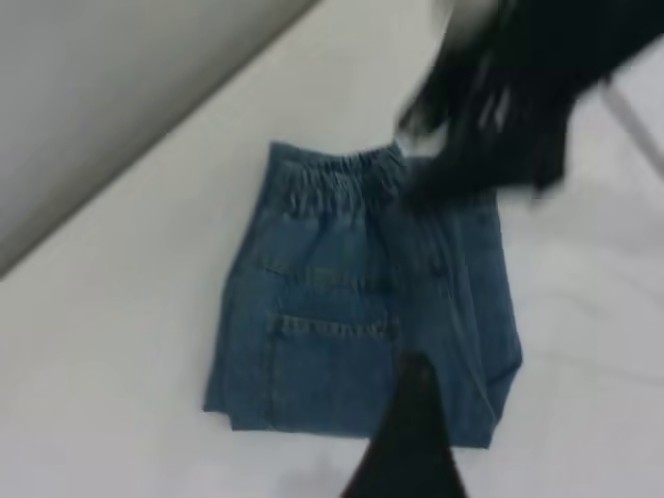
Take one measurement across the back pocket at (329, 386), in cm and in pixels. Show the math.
Physical span ≈ 9.3 cm
Endpoints: (327, 433), (333, 321)
Span in the image = sqrt((333 - 327)^2 + (433 - 321)^2) = 112 px
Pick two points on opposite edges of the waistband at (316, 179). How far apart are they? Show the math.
Physical span ≈ 13.3 cm
Endpoints: (267, 179), (404, 181)
Span in the image = sqrt((404 - 267)^2 + (181 - 179)^2) = 137 px
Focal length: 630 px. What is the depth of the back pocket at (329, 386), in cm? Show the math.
Depth = focal length * physical span / span in the image = 630 * 9.3 / 112 = 52.3 cm
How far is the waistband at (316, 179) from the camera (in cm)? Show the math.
Depth = focal length * physical span / span in the image = 630 * 13.3 / 137 = 61.2 cm
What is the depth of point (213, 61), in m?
0.697
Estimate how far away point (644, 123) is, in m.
0.668
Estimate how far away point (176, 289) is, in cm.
59.9
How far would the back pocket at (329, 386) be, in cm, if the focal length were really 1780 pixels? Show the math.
Depth = focal length * physical span / span in the image = 1780 * 9.3 / 112 = 147.8 cm
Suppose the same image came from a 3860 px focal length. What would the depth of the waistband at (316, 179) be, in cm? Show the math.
Depth = focal length * physical span / span in the image = 3860 * 13.3 / 137 = 374.7 cm
